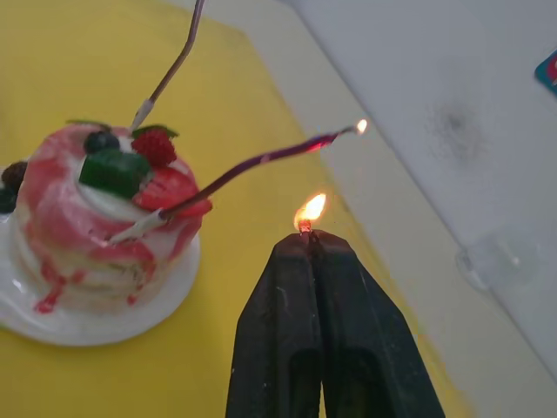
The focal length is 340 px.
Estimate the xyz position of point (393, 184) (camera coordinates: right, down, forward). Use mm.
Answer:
(186, -36, 548)

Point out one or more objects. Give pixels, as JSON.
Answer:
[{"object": "burning match stub", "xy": [302, 225]}]

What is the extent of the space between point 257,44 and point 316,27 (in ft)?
0.917

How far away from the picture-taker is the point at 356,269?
0.073 meters

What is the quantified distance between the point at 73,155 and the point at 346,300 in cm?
13.9

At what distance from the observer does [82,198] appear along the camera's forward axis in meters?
0.136

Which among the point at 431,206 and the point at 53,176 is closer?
the point at 53,176

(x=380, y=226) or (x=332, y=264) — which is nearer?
(x=332, y=264)

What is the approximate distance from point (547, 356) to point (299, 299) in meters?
0.607

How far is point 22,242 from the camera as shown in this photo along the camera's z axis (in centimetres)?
14.9

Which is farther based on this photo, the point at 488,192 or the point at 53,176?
the point at 488,192

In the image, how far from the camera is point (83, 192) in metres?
0.137

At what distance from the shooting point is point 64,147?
15.0 cm

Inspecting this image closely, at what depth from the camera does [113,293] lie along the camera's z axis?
16.7 cm

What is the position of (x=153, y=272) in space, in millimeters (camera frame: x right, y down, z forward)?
(-62, 33, 167)

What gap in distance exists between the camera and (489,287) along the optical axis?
493 mm

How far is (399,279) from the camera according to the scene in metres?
0.400
